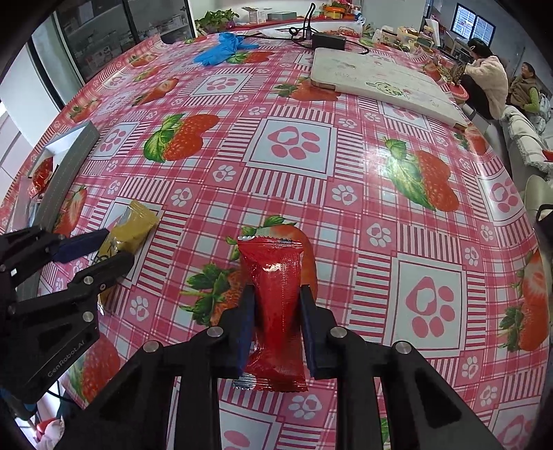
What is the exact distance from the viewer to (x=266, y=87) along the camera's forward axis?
22.4 cm

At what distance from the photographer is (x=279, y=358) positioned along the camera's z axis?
0.321 feet

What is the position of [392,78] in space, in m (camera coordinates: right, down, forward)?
(0.179, -0.248, 0.229)

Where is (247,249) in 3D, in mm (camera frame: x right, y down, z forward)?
(-18, 7, 118)

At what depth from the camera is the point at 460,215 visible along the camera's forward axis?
0.467 feet

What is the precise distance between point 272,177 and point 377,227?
88 mm

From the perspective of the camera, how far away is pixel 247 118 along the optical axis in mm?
195

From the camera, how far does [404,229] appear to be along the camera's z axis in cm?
14.0

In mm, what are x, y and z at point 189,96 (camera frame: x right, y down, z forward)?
(-123, -193, 229)

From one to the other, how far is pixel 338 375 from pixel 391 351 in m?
0.024

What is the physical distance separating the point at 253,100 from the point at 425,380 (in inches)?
10.89

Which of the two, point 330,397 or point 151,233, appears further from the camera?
point 151,233

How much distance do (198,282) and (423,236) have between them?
0.549 feet

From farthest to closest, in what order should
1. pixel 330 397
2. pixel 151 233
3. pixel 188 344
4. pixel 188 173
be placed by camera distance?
pixel 188 173 > pixel 151 233 > pixel 330 397 > pixel 188 344

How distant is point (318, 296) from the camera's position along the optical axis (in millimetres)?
126

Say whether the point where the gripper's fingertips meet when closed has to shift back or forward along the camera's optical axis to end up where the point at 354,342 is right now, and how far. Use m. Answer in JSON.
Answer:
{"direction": "back", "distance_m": 0.058}

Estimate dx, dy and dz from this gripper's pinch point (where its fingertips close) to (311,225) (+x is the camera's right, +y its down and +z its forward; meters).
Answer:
(0.022, -0.044, 0.015)

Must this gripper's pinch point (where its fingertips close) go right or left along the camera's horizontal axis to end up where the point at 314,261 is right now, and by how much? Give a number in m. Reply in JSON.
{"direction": "right", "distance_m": 0.021}

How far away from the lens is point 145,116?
221mm

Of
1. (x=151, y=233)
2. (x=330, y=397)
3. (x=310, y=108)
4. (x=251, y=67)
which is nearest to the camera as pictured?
(x=330, y=397)

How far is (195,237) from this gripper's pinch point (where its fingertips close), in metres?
0.072

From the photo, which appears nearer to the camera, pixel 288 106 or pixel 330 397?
pixel 330 397

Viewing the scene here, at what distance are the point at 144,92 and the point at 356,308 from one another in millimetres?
435

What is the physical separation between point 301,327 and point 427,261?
0.107 meters

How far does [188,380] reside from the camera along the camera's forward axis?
52 mm

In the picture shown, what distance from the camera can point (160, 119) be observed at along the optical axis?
210 millimetres

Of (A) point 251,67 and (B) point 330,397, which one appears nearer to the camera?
(B) point 330,397
